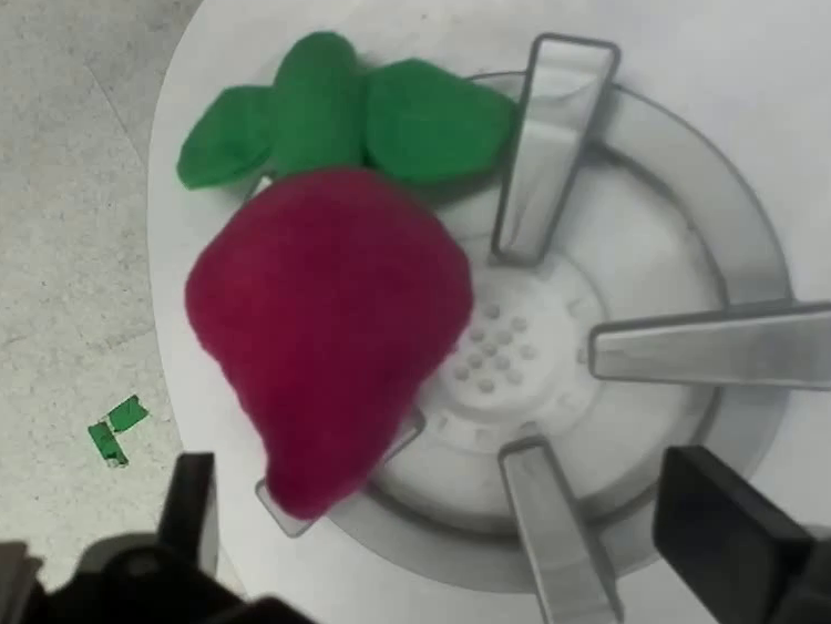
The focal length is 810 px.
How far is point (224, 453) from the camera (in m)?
0.250
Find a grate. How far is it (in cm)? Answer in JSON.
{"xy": [718, 346], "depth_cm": 17.5}
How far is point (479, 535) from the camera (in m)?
0.209
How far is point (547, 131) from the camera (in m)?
0.183
